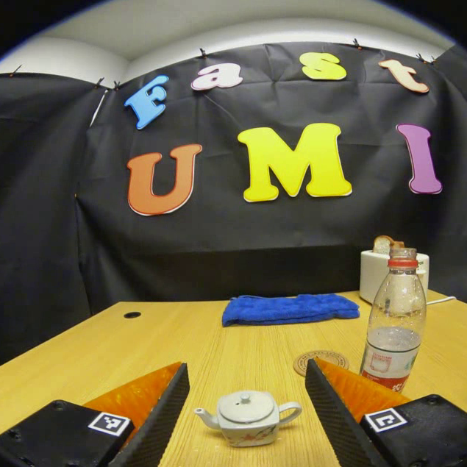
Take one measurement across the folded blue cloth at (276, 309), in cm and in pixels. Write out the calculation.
Actual size ≈ 33.3 cm
Endpoints: (224, 311), (358, 307)
Apparent size = √((358 - 224)² + (311 - 307)²) = 134 px
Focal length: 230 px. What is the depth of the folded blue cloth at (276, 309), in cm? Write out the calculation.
Depth = focal length × actual size / apparent size = 230 × 33.3 / 134 = 57.2 cm
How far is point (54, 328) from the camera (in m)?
0.610
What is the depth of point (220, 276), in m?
0.736
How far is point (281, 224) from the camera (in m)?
0.687
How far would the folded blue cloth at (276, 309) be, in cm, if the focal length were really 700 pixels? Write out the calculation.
Depth = focal length × actual size / apparent size = 700 × 33.3 / 134 = 174.0 cm
